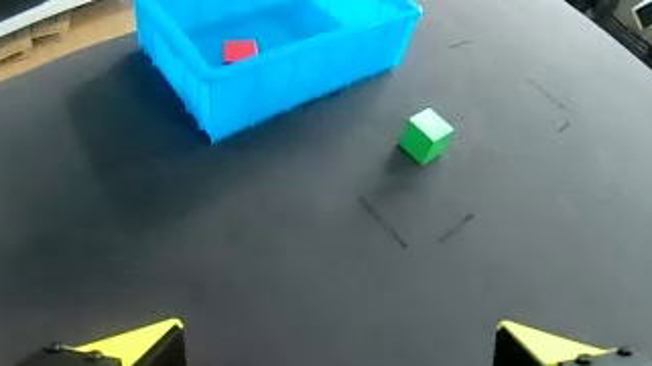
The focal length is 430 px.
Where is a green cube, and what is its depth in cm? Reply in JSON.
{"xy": [425, 137], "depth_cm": 33.5}
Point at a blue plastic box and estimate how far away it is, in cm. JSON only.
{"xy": [311, 19], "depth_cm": 45.4}
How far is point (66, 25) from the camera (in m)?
1.434
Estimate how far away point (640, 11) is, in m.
0.311
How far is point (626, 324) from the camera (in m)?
0.282
